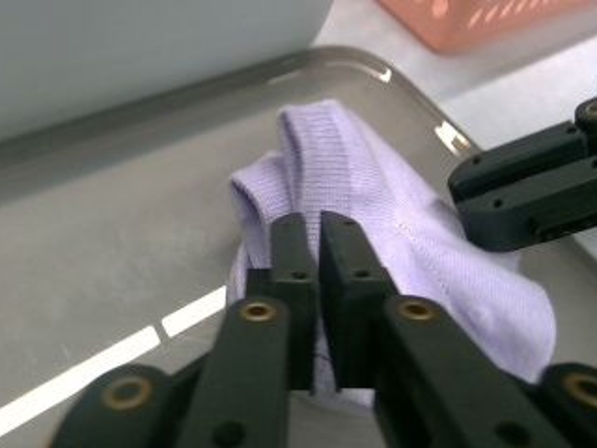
Distance of the point at <568, 168> from camera < 70 millimeters? (Y/N)
N
From this vantage point, how far off is the point at <111, 133>? Answer in a sentence.
Along the camera's viewing axis, the point at <111, 133> is 148 millimeters out.
please estimate depth for the point at <56, 301>
Answer in a sentence.
From the lens, the point at <56, 301> is about 112 millimeters away.
